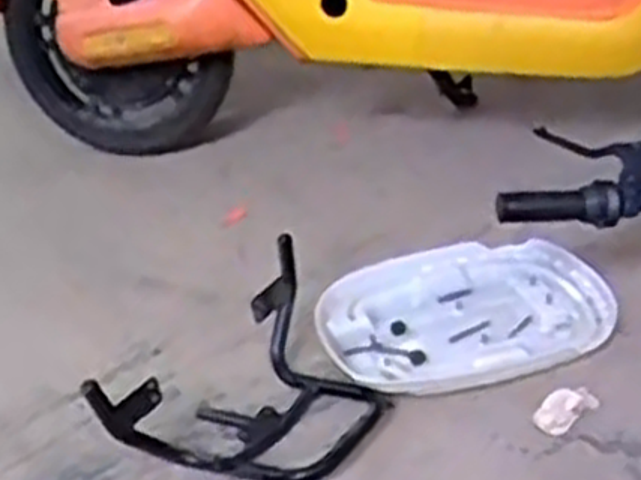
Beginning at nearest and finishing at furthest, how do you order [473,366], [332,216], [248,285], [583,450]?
1. [583,450]
2. [473,366]
3. [248,285]
4. [332,216]

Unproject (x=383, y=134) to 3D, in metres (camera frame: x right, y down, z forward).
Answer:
(0.100, -0.165, 1.787)

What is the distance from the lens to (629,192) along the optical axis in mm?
1240

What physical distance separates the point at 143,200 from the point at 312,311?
508mm

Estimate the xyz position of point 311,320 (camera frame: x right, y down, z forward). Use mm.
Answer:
(-10, 98, 1392)

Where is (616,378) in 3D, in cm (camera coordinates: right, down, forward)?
(34.7, 16.3, 129.9)

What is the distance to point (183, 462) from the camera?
4.040ft

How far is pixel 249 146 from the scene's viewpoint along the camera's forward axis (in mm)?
1739

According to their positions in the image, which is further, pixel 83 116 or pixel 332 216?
pixel 83 116

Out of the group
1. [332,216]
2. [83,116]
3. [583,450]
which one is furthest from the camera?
[83,116]

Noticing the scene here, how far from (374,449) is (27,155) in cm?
96.9

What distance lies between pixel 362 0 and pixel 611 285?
0.54 meters

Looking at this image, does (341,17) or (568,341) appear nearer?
(568,341)

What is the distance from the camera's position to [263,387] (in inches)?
52.84

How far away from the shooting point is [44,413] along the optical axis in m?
1.34

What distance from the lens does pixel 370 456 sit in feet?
3.93

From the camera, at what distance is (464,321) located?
1.41 m

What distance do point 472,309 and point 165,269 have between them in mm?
447

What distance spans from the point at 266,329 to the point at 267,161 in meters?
0.37

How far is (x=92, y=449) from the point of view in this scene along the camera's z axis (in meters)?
1.28

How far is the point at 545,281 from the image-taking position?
1.45m

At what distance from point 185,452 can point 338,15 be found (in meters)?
0.68

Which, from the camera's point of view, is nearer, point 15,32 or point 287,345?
point 287,345
